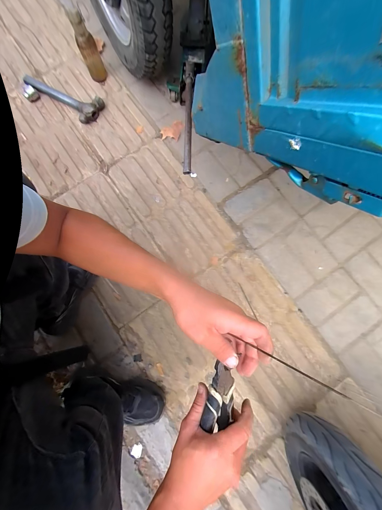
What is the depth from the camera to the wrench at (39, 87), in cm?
78.4
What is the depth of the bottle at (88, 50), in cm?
71.9
